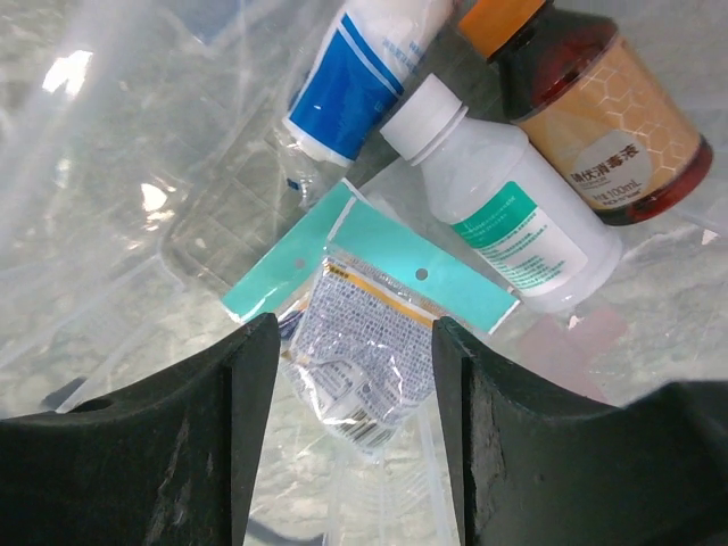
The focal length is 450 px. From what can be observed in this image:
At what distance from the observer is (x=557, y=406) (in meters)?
0.071

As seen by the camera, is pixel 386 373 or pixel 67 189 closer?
pixel 386 373

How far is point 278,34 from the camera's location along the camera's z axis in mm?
181

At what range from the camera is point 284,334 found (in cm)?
18.3

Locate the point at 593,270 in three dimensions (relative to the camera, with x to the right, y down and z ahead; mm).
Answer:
(84, 0, 169)

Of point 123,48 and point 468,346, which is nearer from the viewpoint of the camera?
point 468,346

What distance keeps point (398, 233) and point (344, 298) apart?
0.033m

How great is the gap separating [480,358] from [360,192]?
0.101 m

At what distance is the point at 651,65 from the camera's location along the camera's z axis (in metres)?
0.184

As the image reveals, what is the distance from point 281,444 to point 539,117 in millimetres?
214

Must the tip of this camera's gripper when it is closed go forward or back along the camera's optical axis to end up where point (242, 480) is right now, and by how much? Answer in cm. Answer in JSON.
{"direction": "back", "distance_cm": 4.1}

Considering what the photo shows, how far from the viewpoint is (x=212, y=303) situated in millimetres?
225

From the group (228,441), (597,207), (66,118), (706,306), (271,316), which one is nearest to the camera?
(228,441)

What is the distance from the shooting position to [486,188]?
16.1 centimetres

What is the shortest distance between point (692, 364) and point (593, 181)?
0.140 m

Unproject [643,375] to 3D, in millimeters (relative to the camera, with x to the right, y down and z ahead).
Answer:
(145, 57, 237)

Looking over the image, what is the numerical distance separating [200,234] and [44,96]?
8.6cm

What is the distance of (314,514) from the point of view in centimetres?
27.6

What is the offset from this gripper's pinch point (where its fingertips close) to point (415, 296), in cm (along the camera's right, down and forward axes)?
(2.0, -0.6, 2.9)

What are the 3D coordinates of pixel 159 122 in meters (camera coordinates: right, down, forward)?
(-0.093, -0.065, 0.194)

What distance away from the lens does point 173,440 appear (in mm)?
73

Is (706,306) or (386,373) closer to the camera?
(386,373)

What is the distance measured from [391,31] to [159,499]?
0.505 ft

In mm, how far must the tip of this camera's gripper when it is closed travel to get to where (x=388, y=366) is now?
39

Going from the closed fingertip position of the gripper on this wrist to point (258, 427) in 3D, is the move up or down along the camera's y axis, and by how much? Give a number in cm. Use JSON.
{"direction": "down", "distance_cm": 2.7}

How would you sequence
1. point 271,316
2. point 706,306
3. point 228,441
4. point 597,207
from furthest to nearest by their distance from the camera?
point 706,306
point 597,207
point 271,316
point 228,441

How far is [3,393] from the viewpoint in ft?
0.809
